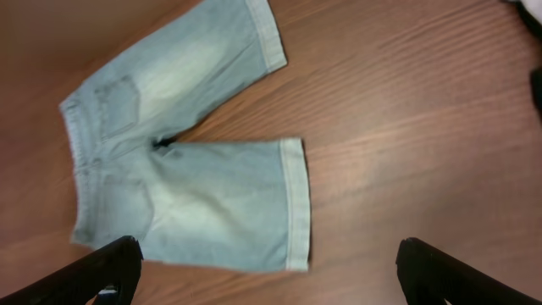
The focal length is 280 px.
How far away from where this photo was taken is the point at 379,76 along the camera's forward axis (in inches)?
15.45

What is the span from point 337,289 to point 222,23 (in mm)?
491

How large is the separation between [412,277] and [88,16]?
668mm

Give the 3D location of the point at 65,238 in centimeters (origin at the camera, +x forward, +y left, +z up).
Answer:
(64.6, 48.2, -20.7)

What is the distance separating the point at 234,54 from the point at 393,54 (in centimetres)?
26.5

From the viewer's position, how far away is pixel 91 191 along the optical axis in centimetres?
62.3

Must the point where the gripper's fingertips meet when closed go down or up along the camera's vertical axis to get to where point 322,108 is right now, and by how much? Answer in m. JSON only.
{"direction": "up", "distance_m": 0.100}

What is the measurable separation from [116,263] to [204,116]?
0.449 metres

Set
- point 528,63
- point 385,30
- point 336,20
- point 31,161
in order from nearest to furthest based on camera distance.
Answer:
point 528,63 < point 385,30 < point 336,20 < point 31,161

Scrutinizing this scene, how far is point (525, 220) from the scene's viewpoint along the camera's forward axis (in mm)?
315

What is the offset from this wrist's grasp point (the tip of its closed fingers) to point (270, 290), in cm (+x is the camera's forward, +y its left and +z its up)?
(33.8, -0.3, -18.5)

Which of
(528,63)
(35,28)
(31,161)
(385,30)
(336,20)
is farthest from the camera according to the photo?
(31,161)

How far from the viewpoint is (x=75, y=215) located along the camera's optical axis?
638 mm

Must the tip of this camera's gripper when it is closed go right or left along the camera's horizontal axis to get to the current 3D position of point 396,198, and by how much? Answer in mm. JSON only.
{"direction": "right", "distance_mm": 174}

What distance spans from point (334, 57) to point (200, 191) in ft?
1.063

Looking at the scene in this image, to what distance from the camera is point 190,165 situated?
51.4cm

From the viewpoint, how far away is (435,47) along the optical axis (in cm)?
36.6

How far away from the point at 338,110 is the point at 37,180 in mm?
781

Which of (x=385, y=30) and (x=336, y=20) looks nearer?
(x=385, y=30)

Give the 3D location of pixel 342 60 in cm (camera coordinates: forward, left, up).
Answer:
(41.6, -11.2, 13.8)

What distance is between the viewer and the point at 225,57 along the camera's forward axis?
502mm

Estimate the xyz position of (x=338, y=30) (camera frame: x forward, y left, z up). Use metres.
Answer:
(0.422, -0.108, 0.187)

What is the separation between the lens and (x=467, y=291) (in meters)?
0.063

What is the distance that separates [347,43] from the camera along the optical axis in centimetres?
41.5

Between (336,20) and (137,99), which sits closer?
(336,20)

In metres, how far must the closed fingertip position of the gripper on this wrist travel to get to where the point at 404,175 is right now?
0.331

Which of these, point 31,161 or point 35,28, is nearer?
point 35,28
